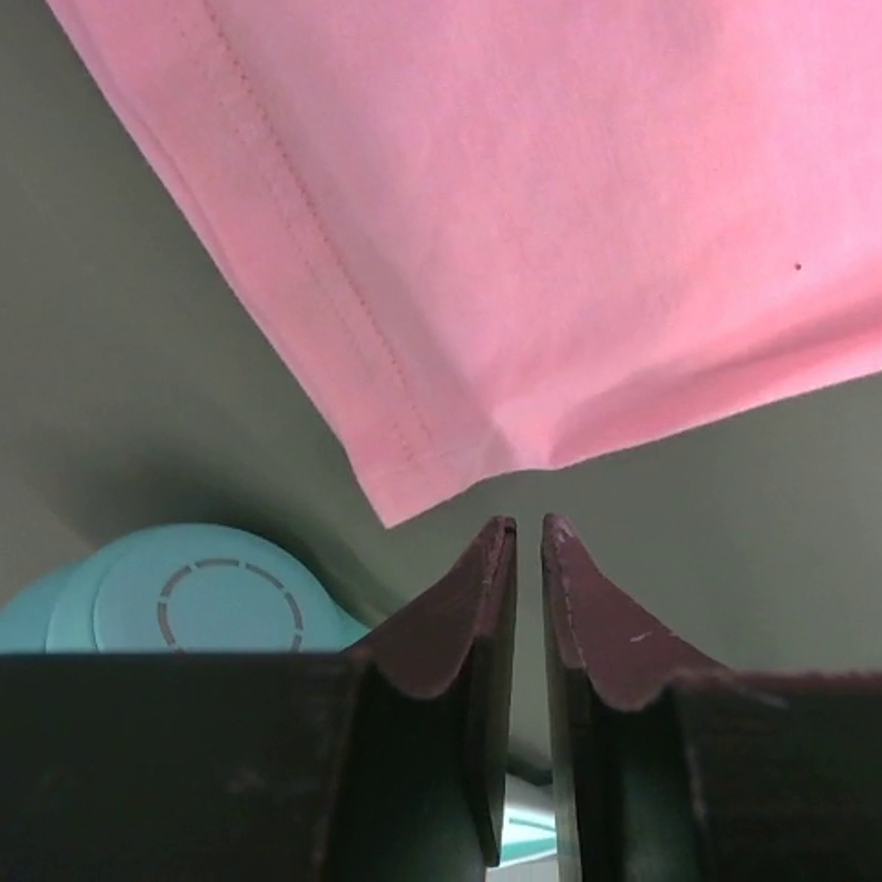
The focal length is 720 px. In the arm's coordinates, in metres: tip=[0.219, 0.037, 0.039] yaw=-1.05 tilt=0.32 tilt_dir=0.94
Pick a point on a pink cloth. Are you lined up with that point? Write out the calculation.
Pink cloth: at (535, 234)
Where the gripper would land: (543, 461)
Error right in the image: about -0.001 m
Error up in the image: about 0.055 m
Image right, in the arm's axes = (cos(yaw), sin(yaw)) = (cos(-1.05), sin(-1.05)) = (0.498, -0.867)
Image up, in the arm's axes = (-sin(yaw), cos(yaw)) = (0.867, 0.498)
Move = error right * image right + error up * image up = -0.001 * (0.498, -0.867) + 0.055 * (0.867, 0.498) = (0.047, 0.028) m
Target = tip + move = (0.219, 0.037) + (0.047, 0.028) = (0.266, 0.065) m
Length of the move = sqrt(0.047^2 + 0.028^2) = 0.055 m
Lined up (within 0.02 m)? 0.055 >= 0.02, so no
